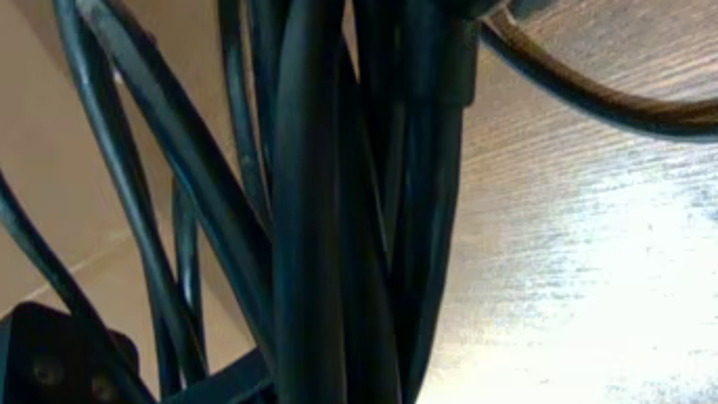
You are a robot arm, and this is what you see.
In this picture, how far from the camera is the point at (706, 248)?
Options: 20.9cm | 55.9cm | 34.1cm
20.9cm
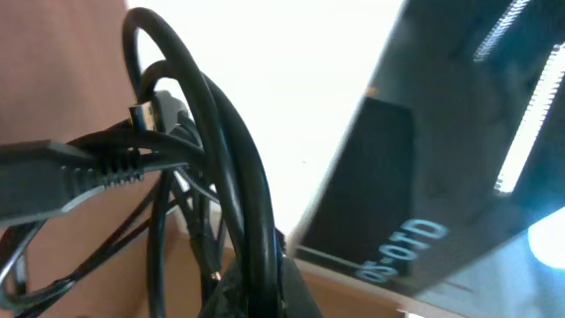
In this picture, how far from the camera is the point at (391, 170)?
Options: 65.0cm | 112.7cm
65.0cm
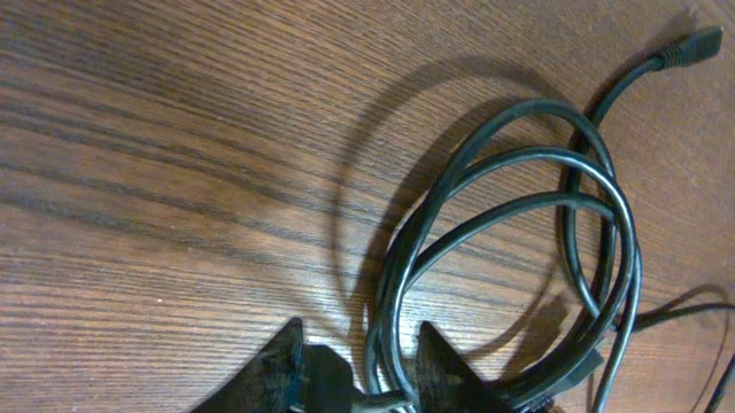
In this picture, how far from the camera is the point at (637, 329)?
Options: 63.2cm | 14.7cm | 38.9cm | 23.9cm
23.9cm
